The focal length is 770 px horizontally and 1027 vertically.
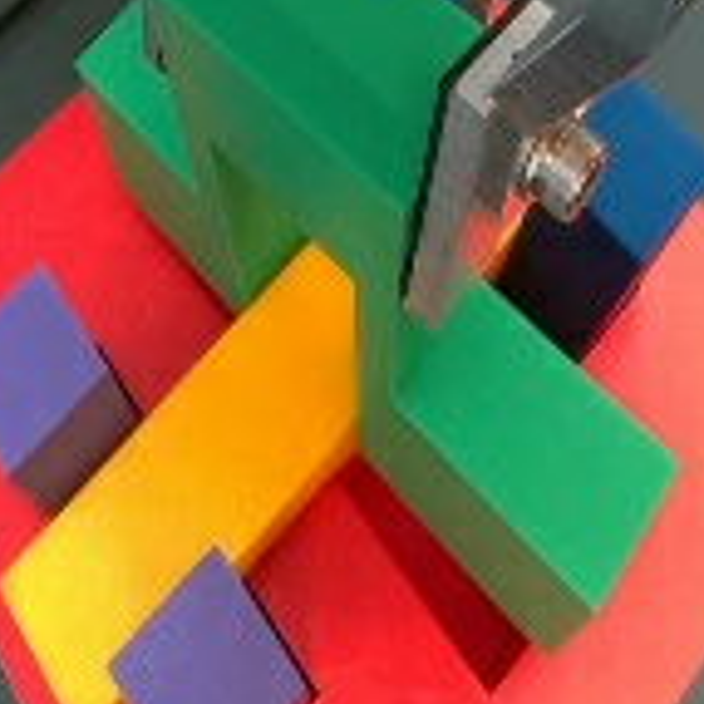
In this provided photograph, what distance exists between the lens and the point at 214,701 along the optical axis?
0.519 ft

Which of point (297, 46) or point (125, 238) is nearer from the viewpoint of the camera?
point (297, 46)

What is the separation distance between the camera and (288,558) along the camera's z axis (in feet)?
0.725

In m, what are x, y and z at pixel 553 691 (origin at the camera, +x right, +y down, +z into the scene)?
(0.053, 0.067, 0.215)

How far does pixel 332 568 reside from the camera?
0.221 metres

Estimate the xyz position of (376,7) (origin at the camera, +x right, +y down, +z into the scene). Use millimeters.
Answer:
(4, -47, 140)

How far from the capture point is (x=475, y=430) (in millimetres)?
176

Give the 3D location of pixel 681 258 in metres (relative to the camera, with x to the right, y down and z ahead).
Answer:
(0.102, -0.022, 0.252)

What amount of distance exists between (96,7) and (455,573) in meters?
0.242

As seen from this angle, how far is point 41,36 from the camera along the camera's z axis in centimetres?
33.2

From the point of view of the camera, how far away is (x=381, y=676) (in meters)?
0.214

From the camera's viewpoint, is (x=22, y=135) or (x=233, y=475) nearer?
(x=233, y=475)

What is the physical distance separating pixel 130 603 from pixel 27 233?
0.109m

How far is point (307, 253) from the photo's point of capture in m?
0.215

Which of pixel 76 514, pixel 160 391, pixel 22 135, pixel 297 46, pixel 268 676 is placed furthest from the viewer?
pixel 22 135

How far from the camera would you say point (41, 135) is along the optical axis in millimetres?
256

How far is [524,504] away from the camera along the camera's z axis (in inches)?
6.72

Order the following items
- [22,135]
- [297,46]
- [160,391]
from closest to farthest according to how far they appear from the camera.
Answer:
[297,46] → [160,391] → [22,135]

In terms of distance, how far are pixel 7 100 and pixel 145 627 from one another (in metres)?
0.233

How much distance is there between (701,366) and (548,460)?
9.3 centimetres

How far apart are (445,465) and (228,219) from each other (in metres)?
0.070

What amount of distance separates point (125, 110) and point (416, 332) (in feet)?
0.324

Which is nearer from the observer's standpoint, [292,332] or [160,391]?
[292,332]
